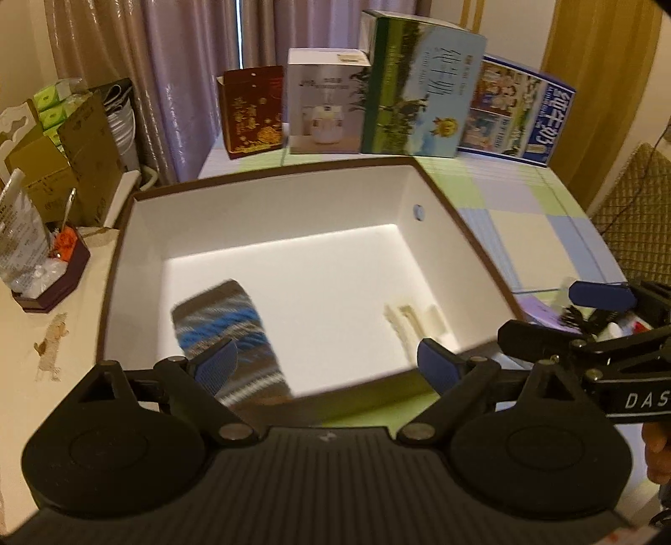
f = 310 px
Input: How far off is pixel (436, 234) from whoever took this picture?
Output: 34.1 centimetres
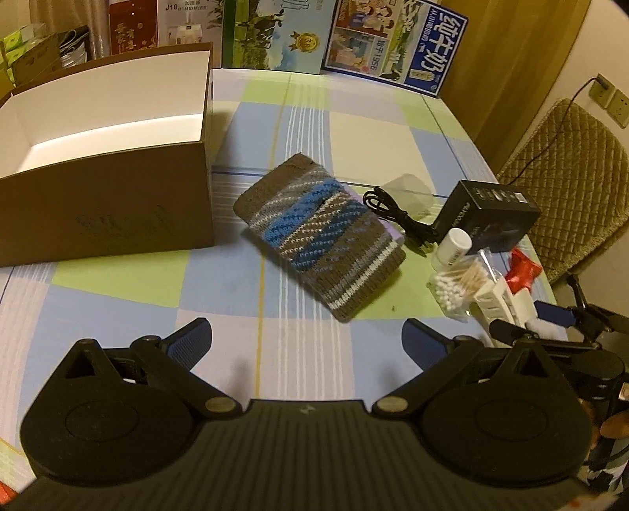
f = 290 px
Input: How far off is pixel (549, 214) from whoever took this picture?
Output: 61.7 centimetres
